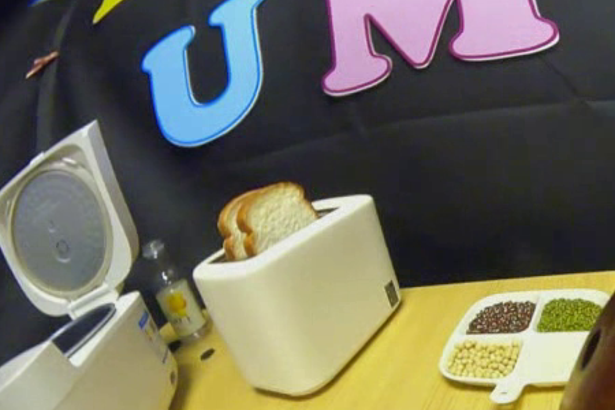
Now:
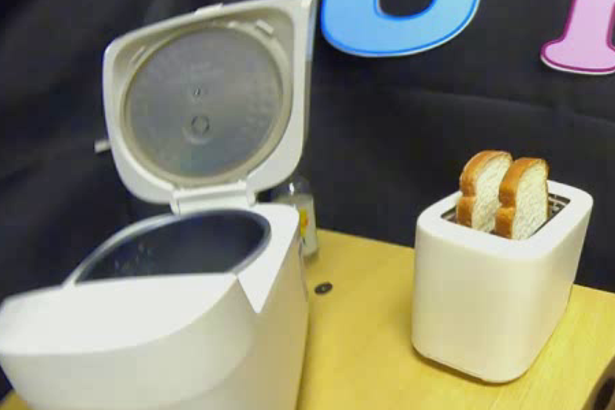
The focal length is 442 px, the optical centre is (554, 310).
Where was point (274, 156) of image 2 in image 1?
[114, 257]
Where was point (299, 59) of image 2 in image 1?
[99, 176]
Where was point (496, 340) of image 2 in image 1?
[280, 355]
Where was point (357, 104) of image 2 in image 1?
[213, 188]
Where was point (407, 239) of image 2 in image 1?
hidden
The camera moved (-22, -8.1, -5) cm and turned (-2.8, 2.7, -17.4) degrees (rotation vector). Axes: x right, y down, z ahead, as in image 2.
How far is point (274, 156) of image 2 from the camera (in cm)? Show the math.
Match in image 1: (114, 257)
Lens distortion: too large to triangulate
Depth: about 34.2 cm
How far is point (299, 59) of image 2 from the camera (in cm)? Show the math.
Match in image 1: (99, 176)
Lens distortion: too large to triangulate
Depth: about 27.9 cm
